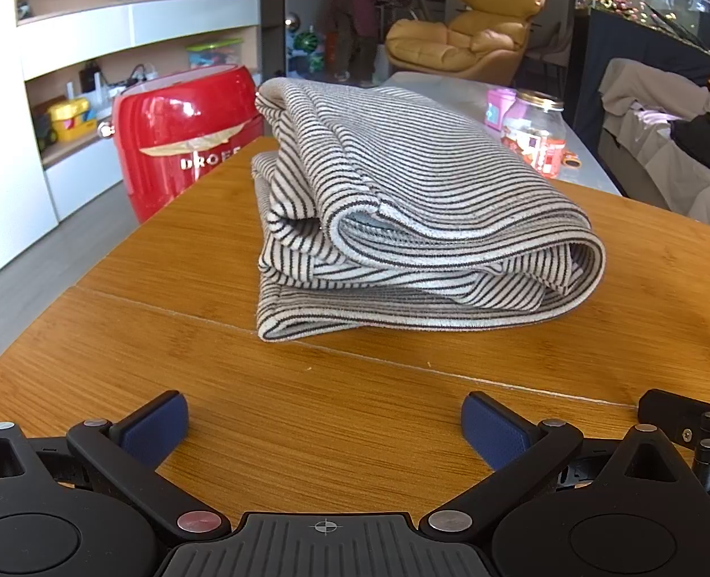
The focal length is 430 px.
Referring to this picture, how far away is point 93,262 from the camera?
1150mm

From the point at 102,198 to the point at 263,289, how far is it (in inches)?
64.89

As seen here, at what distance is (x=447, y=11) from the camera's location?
4.839 m

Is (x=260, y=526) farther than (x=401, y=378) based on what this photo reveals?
No

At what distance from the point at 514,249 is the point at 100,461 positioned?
0.536 ft

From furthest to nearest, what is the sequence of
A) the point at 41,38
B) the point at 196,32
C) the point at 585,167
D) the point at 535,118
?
the point at 196,32 > the point at 41,38 > the point at 585,167 > the point at 535,118

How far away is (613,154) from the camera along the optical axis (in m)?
1.833

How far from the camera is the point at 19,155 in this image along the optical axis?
3.425 ft

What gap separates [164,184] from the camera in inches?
23.80

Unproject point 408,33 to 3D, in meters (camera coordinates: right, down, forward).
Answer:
(0.340, -1.508, 2.194)

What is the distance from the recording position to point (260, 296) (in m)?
0.200

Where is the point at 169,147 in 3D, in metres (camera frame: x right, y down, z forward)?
(-0.271, -0.210, 0.564)

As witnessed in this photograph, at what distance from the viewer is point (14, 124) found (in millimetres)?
985

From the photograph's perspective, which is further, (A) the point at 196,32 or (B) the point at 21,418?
(A) the point at 196,32

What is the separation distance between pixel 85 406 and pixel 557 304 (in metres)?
0.229

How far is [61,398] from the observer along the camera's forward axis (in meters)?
0.150

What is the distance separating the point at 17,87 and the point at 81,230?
0.588 m

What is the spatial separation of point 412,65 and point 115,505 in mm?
2513

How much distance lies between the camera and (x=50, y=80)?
128.5 centimetres

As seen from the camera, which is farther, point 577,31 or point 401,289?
point 577,31

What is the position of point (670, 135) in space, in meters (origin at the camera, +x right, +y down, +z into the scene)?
(1.217, -0.580, 1.214)

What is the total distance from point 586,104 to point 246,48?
6.950 feet

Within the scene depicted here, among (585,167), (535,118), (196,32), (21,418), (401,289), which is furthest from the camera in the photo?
(196,32)
